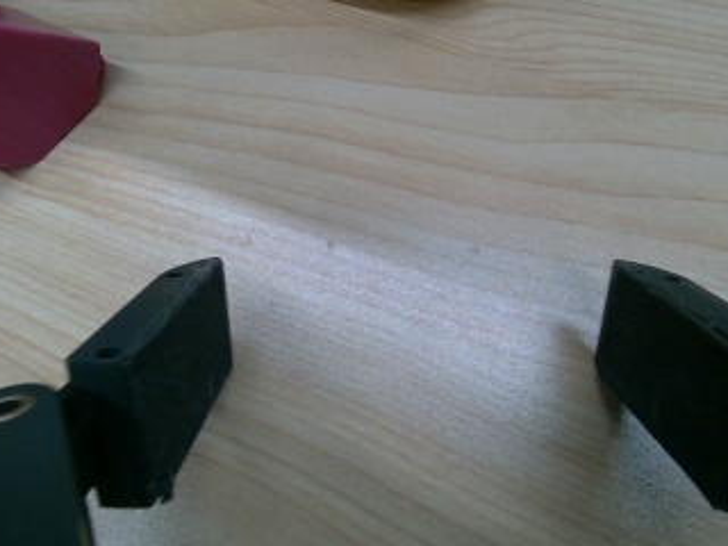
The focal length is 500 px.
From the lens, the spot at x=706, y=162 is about 12 centimetres away.
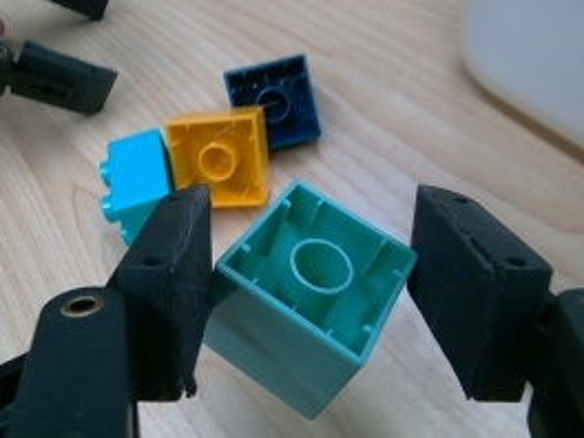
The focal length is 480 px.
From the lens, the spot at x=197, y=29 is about 25 centimetres away.
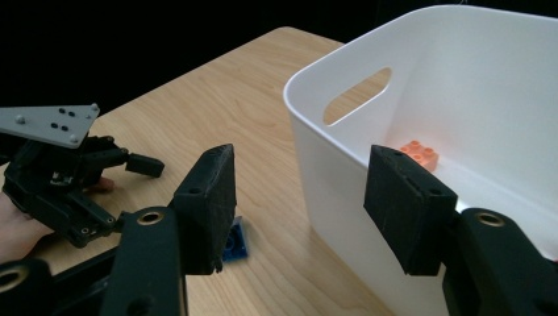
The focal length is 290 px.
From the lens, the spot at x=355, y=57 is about 21 centimetres away.
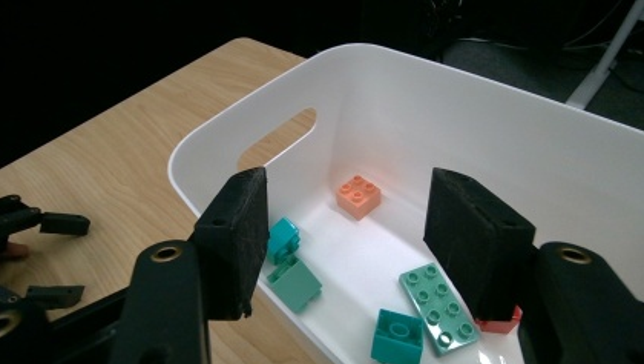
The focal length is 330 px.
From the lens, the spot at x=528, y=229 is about 7 centimetres away.
